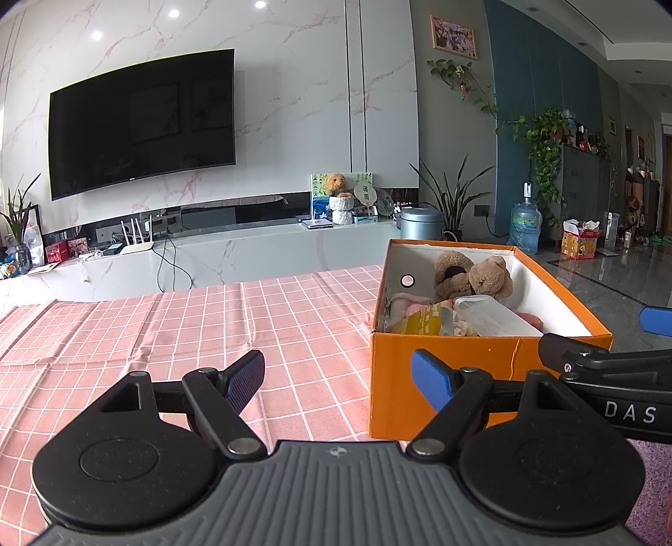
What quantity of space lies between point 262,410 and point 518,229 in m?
2.450

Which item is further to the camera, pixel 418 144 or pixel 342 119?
pixel 418 144

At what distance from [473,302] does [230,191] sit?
5.363 feet

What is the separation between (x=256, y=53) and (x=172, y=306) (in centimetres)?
163.7

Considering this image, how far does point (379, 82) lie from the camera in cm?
169.0

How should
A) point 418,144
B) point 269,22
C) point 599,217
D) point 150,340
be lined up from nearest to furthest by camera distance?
point 150,340
point 269,22
point 418,144
point 599,217

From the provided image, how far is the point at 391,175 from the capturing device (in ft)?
6.328

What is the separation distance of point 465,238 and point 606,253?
162.7 centimetres

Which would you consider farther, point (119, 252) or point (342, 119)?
point (342, 119)

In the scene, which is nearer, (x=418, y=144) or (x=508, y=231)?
(x=418, y=144)

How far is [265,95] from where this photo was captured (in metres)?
1.536

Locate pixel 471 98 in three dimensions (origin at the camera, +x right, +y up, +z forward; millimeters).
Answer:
(996, 1361, 1905)

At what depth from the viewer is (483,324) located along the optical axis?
11.92 inches

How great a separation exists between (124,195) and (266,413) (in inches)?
70.22

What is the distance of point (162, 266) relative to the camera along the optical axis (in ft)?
4.715

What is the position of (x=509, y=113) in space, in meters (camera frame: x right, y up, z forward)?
(1.400, 1.370, 2.028)

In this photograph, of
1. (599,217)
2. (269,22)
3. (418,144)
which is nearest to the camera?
(269,22)

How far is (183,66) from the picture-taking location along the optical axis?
1251 mm

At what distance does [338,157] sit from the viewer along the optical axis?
1.794m

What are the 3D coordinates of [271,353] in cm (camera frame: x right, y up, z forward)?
(-8.8, -9.5, 39.8)

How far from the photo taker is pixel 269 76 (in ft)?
4.928

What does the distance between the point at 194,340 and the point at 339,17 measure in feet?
6.698

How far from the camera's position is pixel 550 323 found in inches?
12.09
